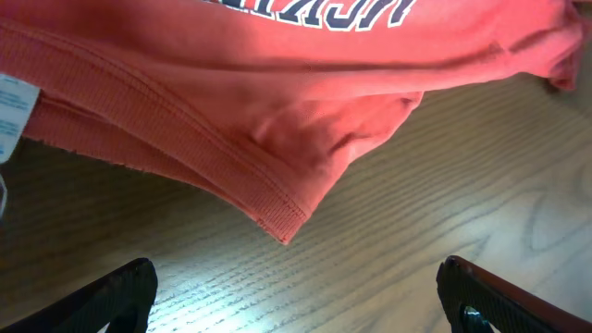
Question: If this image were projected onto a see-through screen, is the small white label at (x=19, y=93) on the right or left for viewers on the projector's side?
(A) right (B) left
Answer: B

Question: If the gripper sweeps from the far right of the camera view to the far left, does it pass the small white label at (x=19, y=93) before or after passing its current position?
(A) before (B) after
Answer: B

